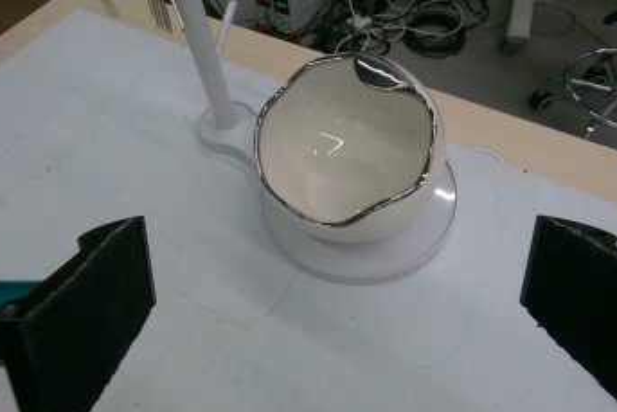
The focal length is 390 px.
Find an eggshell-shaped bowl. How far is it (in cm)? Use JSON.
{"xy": [351, 144], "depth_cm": 33.2}
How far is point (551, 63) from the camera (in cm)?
132.5
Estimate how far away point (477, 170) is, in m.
0.35
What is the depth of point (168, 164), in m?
0.38
